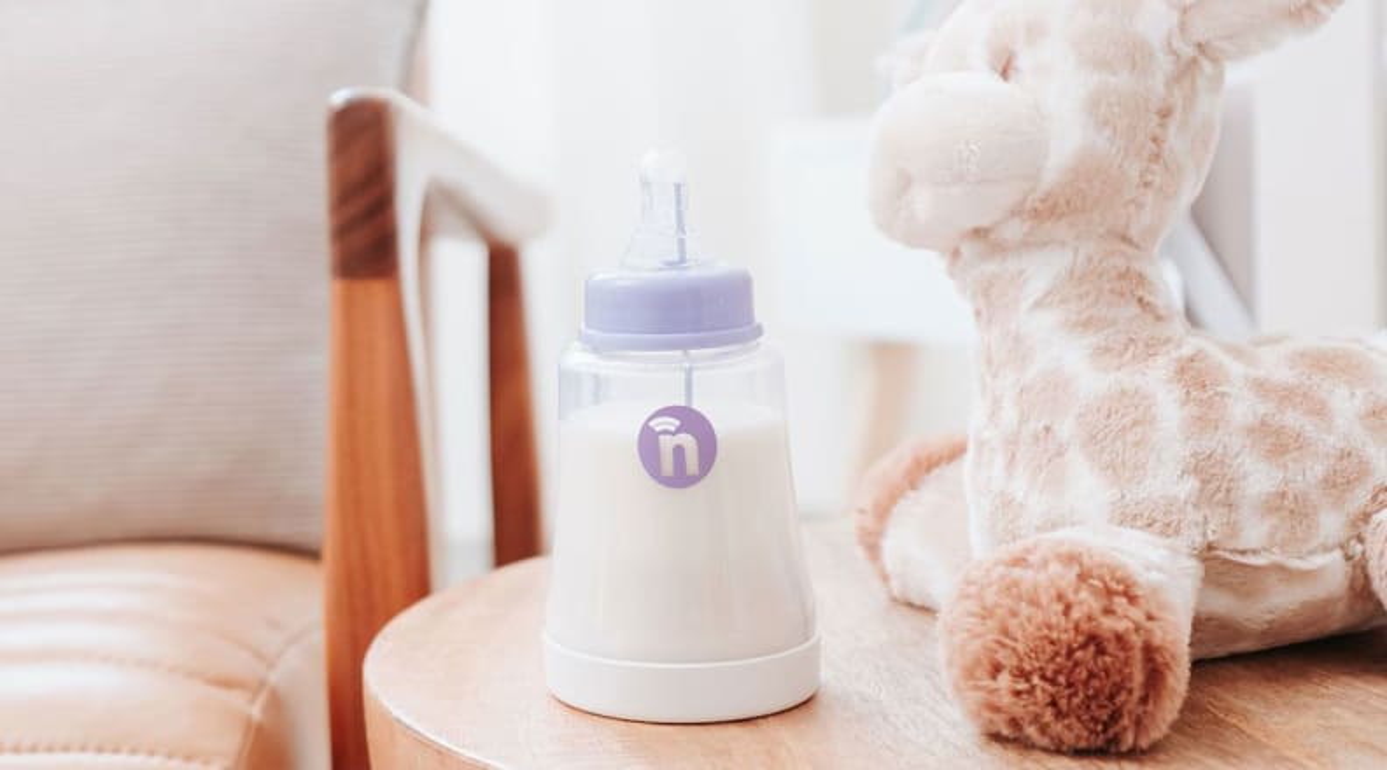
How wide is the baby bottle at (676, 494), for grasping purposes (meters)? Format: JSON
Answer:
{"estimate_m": 0.065}
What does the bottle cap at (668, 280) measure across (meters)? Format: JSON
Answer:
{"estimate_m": 0.056}
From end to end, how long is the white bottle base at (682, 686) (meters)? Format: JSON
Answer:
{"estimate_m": 0.076}
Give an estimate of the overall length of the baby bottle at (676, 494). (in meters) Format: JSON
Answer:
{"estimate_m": 0.159}
